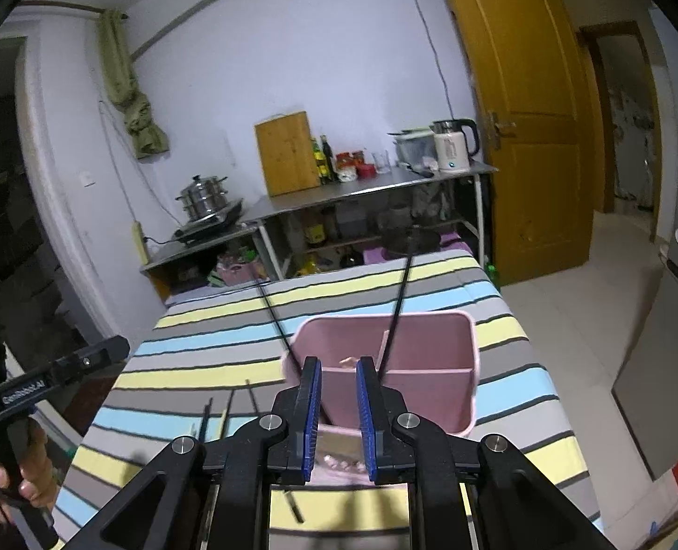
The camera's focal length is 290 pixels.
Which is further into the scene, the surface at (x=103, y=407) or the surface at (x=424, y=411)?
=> the surface at (x=103, y=407)
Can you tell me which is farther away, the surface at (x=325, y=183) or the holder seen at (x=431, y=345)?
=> the surface at (x=325, y=183)
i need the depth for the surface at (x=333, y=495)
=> 22.4cm
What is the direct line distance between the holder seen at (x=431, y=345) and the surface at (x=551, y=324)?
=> 134.9cm
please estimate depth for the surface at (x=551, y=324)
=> 114.1cm
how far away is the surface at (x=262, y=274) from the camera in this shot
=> 136.5cm
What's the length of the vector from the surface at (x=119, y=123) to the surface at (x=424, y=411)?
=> 195.4cm
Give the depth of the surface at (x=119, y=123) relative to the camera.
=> 115.4cm
